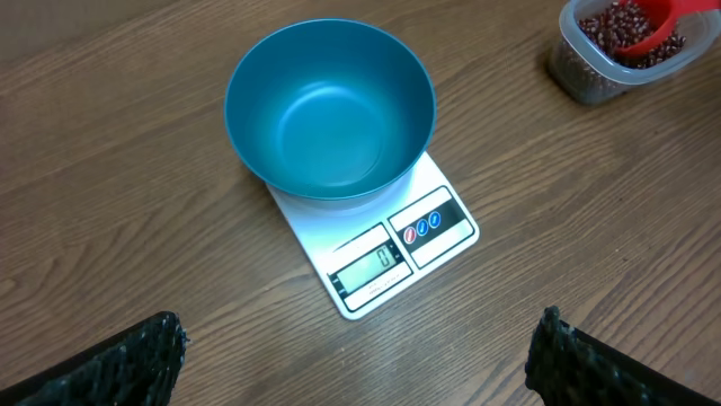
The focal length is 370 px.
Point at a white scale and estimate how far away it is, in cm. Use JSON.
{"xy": [379, 238], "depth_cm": 33.7}
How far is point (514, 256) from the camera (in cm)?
35.7
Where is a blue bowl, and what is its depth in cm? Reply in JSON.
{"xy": [331, 96], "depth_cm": 36.1}
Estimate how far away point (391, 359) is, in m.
0.321
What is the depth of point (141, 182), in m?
0.369
